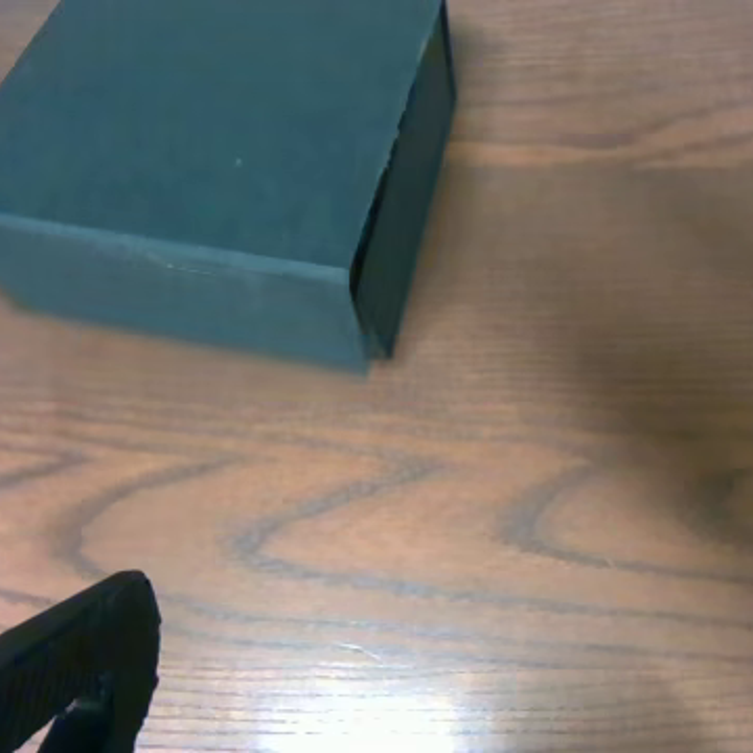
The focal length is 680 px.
What's the approach-axis offset to the container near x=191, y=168 from the fingertips?
(A) 0.244 m
(B) 0.114 m
(A) 0.244 m
how much to move the arm left or right and up or down so it lines up with the container
(A) left by 0.131 m, down by 0.029 m
(B) right by 0.131 m, up by 0.029 m
(C) right by 0.131 m, down by 0.029 m
(D) left by 0.131 m, up by 0.029 m
(D) left by 0.131 m, up by 0.029 m
